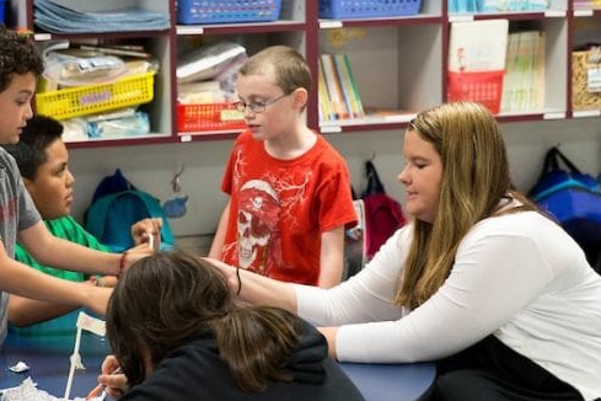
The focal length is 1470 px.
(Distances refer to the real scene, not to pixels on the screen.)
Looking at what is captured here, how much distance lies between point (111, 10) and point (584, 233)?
1871 millimetres

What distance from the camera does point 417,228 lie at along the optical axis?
3.21 metres

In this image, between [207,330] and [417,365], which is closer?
[207,330]

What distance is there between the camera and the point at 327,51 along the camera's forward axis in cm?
512

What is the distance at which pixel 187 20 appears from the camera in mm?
4684

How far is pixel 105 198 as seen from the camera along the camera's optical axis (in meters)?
4.77

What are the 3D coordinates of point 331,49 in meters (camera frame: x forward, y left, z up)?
(5.13, -0.11, 0.52)

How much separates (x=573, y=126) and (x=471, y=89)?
0.64 m

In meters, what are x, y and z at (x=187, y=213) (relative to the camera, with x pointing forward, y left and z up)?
(5.02, 0.39, -0.04)

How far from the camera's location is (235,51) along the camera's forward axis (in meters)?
4.79

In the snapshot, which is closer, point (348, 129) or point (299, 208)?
point (299, 208)

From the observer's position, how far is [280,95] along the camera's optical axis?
385 centimetres

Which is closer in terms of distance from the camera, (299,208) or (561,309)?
(561,309)

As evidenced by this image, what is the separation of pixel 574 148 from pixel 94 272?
2.53 m

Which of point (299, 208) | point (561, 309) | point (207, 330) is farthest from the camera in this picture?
point (299, 208)

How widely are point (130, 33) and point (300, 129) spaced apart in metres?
0.87

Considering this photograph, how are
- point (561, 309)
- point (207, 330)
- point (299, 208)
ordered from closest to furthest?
point (207, 330) → point (561, 309) → point (299, 208)

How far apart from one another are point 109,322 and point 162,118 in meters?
2.37

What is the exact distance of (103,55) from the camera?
15.0 feet

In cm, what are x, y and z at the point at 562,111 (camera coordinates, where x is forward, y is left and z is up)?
(515, -90, 31)

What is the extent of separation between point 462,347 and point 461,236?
227 millimetres

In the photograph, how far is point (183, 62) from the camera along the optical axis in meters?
4.81

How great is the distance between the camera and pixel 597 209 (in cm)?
533
